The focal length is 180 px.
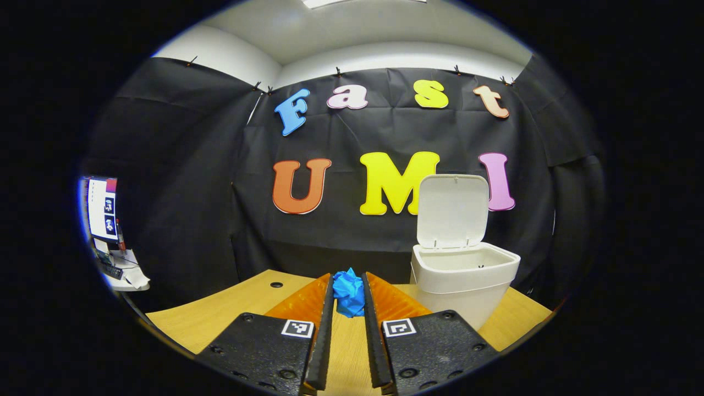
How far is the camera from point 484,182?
33.2cm

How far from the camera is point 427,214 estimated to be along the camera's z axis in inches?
14.47

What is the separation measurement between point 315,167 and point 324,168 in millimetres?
39

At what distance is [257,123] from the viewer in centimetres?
83.1

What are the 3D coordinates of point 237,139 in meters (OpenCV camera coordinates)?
(-0.622, -0.391, 0.773)

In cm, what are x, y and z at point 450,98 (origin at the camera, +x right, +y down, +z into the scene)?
(53.6, -62.3, 66.9)

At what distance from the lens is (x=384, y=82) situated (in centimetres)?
75.1

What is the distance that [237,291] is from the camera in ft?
1.480

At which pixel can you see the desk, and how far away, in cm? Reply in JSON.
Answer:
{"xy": [231, 308], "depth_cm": 33.6}

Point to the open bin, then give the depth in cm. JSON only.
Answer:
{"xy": [465, 275], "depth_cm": 18.2}

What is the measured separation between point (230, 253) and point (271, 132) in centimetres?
75.3

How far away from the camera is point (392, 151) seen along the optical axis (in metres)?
0.703

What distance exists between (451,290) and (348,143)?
719 mm

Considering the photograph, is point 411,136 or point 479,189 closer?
point 479,189

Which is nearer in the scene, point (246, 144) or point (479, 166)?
point (479, 166)

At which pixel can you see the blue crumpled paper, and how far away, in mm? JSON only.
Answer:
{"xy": [348, 291], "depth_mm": 115}

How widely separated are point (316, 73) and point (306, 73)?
0.267 ft

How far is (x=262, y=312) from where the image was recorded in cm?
37.1

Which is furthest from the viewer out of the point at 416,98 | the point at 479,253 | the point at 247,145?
the point at 247,145

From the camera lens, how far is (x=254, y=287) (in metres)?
0.509
